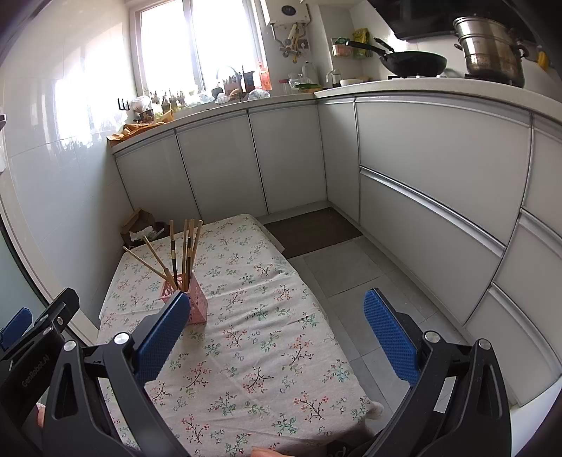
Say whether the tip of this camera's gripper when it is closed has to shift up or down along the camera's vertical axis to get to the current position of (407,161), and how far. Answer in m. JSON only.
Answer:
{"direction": "up", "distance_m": 0.273}

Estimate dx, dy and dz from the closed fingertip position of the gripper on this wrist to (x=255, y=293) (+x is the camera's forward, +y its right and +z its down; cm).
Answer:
(36.8, -5.4, 10.7)

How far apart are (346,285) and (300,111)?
3.057 ft

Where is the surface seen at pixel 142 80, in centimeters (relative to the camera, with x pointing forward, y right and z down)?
(118.9, -111.3, -125.5)

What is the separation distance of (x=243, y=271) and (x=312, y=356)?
1.009 ft

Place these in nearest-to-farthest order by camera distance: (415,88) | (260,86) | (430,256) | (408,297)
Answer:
1. (415,88)
2. (430,256)
3. (408,297)
4. (260,86)

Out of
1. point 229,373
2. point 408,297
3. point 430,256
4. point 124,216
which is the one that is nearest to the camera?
point 229,373

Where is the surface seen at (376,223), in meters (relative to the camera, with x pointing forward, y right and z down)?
(0.908, 0.447, -0.040)

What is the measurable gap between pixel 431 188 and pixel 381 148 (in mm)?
270

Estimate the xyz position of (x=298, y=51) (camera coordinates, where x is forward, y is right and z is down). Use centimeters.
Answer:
(126.1, 16.5, -142.3)

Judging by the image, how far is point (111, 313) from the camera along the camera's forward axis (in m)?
0.469

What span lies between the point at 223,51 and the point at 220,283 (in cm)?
177.8

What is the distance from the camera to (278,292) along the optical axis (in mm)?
485

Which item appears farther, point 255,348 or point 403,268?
point 403,268

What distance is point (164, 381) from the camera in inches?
12.14

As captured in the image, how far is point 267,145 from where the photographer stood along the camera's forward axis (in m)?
1.122

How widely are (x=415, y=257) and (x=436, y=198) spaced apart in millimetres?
260

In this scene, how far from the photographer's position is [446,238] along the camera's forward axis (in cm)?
51.0

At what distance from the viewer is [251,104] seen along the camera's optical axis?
38.92 inches

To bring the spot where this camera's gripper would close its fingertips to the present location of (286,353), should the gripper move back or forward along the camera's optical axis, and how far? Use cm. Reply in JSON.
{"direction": "forward", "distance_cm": 22.1}

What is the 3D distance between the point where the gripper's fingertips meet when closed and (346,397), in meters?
0.273

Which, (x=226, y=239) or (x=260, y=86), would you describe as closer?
(x=226, y=239)

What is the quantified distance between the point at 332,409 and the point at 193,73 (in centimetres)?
202.2

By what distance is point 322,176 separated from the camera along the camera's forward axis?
1298mm

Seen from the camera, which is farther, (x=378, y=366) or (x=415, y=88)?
(x=378, y=366)

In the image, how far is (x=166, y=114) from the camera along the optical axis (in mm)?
1092

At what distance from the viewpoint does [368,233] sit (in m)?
1.025
